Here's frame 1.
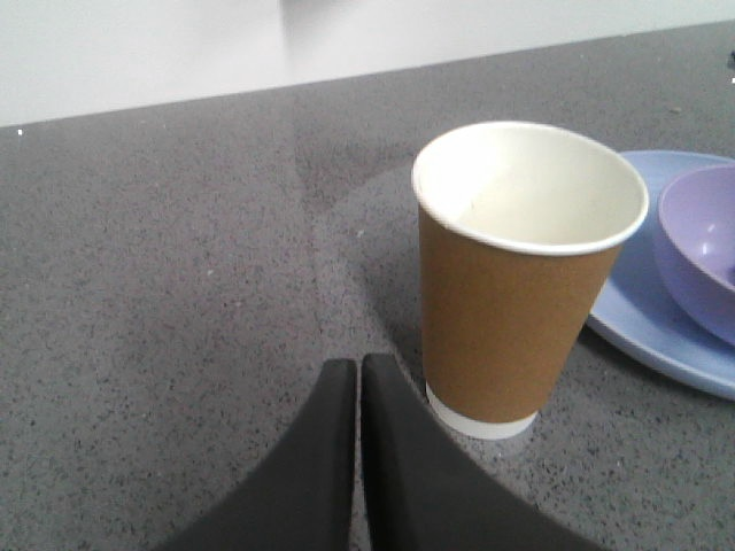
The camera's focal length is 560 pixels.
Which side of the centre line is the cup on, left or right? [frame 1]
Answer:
right
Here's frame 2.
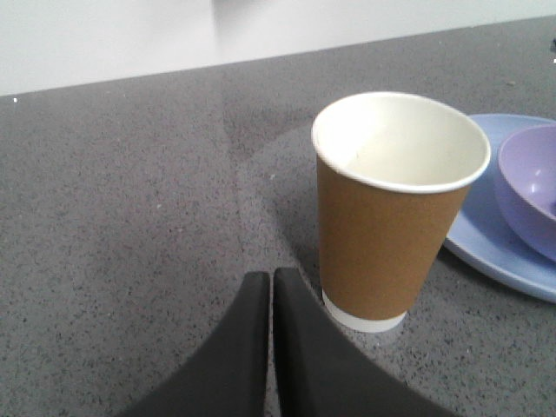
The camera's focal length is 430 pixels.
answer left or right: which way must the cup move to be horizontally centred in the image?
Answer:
left
